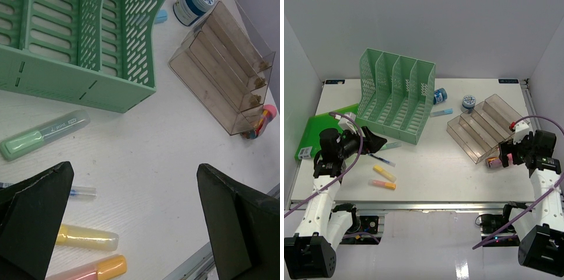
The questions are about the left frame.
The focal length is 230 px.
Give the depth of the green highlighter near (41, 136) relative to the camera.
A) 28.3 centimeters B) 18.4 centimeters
A
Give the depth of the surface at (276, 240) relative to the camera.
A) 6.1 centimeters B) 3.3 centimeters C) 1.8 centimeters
A
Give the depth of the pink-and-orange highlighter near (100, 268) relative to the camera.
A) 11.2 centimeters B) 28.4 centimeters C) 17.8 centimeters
B
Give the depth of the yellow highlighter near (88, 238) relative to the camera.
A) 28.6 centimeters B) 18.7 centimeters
A
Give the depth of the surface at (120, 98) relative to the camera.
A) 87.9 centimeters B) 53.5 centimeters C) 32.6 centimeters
C
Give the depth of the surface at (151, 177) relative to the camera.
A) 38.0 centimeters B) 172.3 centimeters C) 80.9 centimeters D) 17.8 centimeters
A
